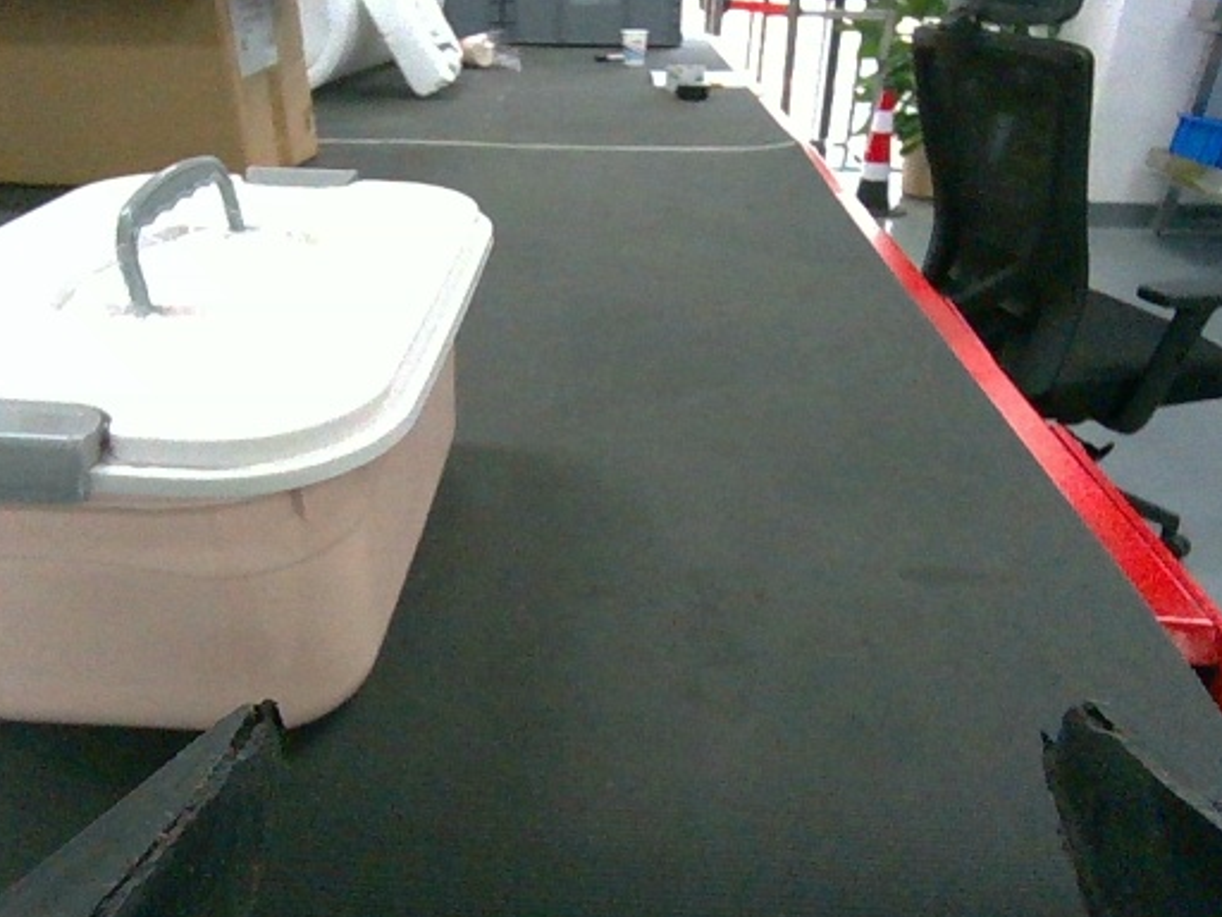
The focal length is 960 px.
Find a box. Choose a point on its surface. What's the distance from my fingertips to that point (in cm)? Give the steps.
Where the fingertips would meet: pixel (659, 736), depth ≈ 10.1 cm
Box: pixel (115, 512), depth ≈ 31.7 cm
Forward = object depth − fingertip depth = 31.7 − 10.1 = 21.6 cm
Right of the fingertips ≈ -16.1 cm
Down from the fingertips ≈ -2.5 cm
Straight-line distance = √(forward² + right² + down²) = √(21.6² + (-16.1)² + (-2.5)²) = 27.1 cm
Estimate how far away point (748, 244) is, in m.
1.041
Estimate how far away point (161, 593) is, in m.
0.342
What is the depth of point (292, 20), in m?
1.309
